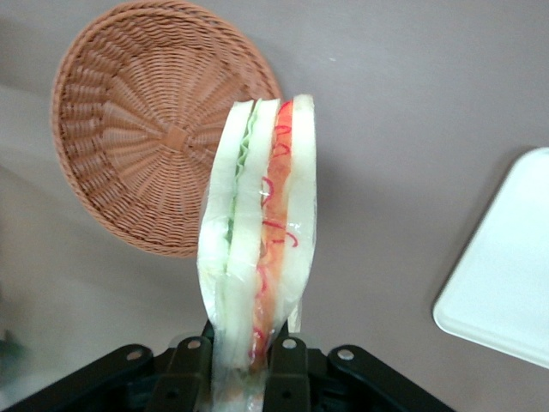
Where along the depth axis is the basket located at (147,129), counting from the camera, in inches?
17.0 in.
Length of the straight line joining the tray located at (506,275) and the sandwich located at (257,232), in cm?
43.5 cm.
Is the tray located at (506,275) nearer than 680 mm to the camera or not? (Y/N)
Y.
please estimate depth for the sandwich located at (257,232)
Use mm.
133 mm.
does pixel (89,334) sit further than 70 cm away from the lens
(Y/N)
N.
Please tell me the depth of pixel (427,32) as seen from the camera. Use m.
0.366 m.
